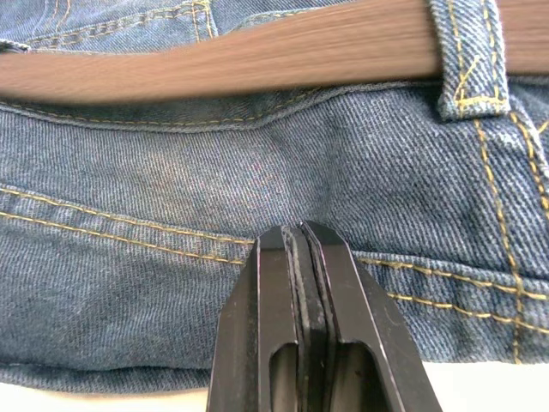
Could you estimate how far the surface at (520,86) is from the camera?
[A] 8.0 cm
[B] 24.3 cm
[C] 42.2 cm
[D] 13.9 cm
A
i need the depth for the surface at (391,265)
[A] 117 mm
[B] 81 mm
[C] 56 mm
B
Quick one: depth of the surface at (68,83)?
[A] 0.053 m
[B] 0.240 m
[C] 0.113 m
C
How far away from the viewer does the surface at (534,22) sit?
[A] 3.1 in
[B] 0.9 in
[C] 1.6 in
A
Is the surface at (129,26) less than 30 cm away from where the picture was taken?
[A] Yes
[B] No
A
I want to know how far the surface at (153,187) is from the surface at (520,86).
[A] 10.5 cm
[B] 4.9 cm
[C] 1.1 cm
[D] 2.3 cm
A
